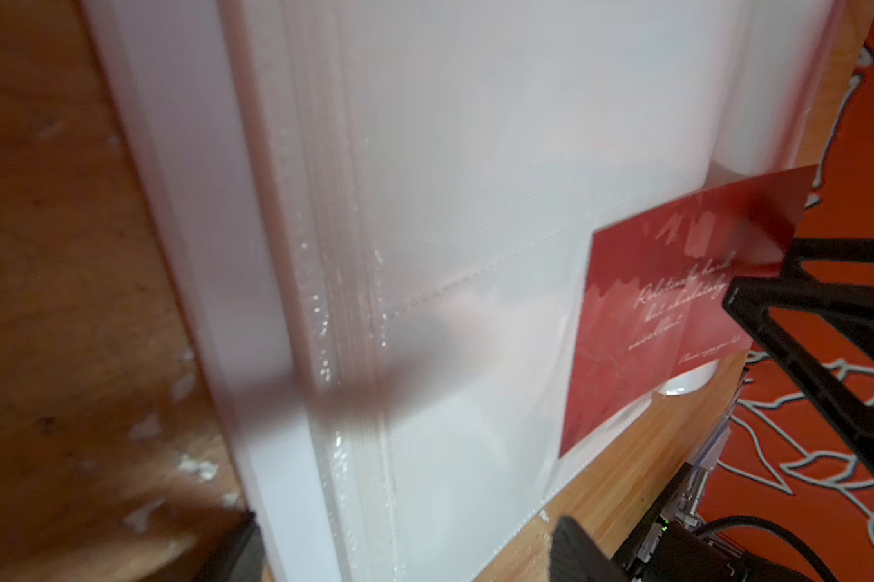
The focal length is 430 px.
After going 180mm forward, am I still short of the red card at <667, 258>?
no
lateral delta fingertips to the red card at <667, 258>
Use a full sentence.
With respect to the gripper tips, the lateral displacement of the red card at <667, 258> is 9.1cm to the right.
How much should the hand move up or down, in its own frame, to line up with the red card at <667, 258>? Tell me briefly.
It's 3.1cm up.
